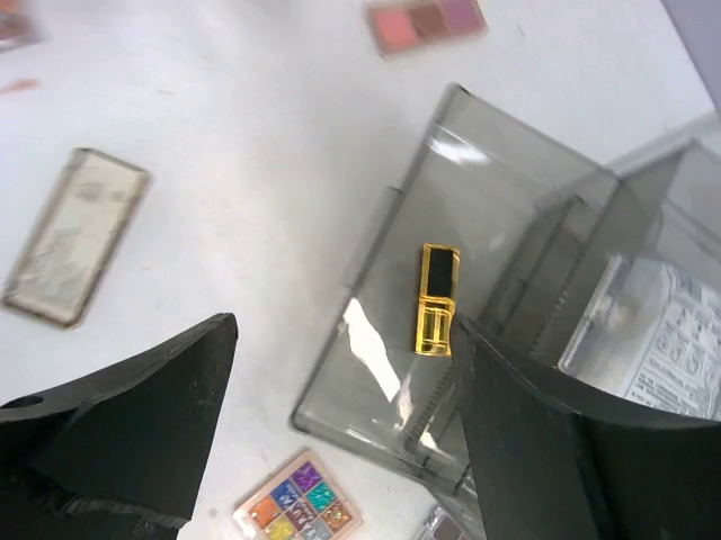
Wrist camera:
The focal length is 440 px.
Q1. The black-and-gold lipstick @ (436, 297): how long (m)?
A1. ~0.074 metres

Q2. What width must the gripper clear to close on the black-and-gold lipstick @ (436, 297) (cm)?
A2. ~2.5 centimetres

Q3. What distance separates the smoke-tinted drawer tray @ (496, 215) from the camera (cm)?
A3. ~39.0 centimetres

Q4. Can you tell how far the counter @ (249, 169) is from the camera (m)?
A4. ~0.359 metres

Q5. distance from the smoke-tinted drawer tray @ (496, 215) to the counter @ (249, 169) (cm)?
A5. ~21.5 centimetres

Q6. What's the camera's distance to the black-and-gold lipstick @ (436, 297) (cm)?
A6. ~29.2 centimetres

